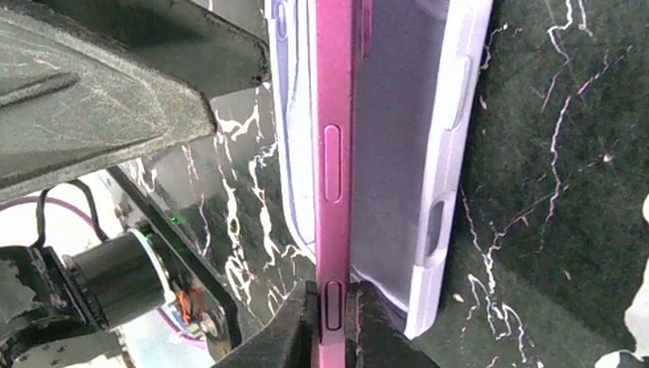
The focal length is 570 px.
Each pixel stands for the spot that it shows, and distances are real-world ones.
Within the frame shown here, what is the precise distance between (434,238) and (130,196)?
0.352m

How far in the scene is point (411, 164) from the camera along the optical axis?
0.548ft

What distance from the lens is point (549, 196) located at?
5.14 inches

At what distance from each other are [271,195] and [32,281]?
0.706 feet

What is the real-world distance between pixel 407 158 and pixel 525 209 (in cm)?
4.1

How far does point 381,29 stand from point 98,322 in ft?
1.075

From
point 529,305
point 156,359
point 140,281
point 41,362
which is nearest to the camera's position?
point 529,305

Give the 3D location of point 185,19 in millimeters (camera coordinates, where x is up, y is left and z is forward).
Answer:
(54, 45, 196)

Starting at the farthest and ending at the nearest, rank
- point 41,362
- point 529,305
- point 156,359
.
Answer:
point 156,359, point 41,362, point 529,305

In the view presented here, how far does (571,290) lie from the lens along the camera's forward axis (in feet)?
0.442

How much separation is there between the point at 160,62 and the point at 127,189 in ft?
0.942

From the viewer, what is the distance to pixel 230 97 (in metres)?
0.251

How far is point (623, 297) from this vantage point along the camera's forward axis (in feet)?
0.404

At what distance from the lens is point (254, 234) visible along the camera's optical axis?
291mm

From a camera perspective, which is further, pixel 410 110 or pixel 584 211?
pixel 410 110

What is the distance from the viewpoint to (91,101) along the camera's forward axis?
0.156 m

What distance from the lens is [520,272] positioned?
147 mm

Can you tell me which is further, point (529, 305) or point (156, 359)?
point (156, 359)

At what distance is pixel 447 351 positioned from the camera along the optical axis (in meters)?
0.189

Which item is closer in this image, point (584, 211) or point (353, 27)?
point (353, 27)

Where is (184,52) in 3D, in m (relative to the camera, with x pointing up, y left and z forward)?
(0.044, 0.047, 0.199)

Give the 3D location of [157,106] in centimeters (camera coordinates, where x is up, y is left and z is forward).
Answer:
(2.0, 4.3, 15.3)

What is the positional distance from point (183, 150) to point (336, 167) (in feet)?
0.752
